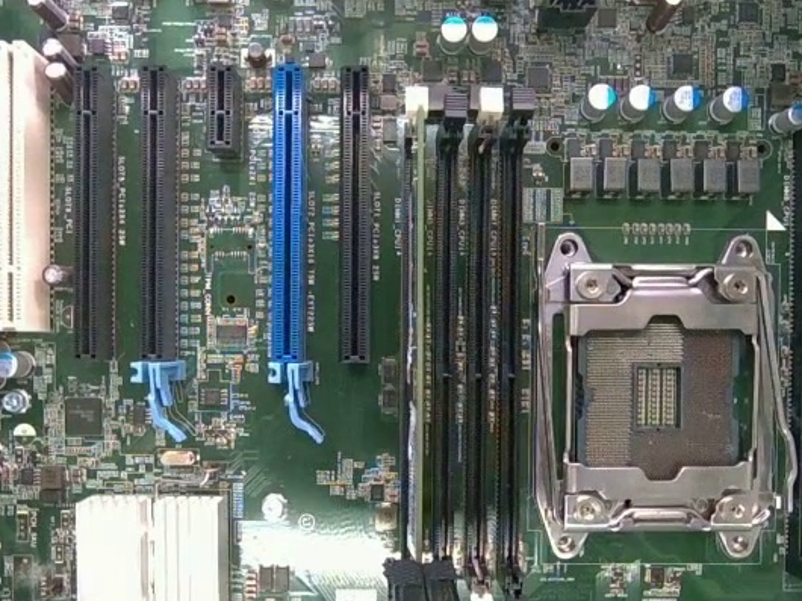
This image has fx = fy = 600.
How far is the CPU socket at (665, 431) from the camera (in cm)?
19.0
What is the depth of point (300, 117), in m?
0.182
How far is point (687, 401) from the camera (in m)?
0.189
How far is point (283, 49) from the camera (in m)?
0.190
